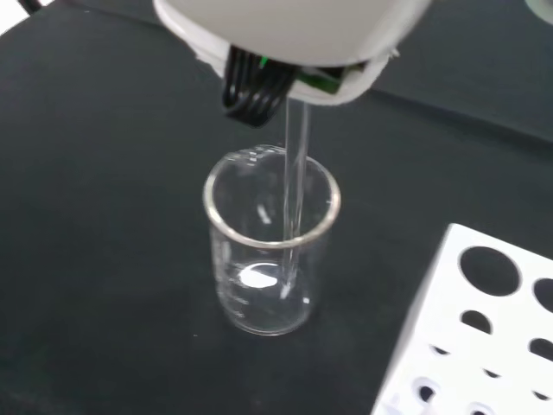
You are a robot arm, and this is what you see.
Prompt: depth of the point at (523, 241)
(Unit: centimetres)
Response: 38.0 cm.

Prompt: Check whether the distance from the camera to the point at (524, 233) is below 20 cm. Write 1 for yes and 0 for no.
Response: 0

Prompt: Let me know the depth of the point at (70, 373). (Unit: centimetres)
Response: 30.1 cm.

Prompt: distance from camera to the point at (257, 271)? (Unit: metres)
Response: 0.268 m.

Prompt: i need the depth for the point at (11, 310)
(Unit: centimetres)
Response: 32.6 cm.

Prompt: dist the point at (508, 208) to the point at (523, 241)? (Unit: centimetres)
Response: 3.1 cm.

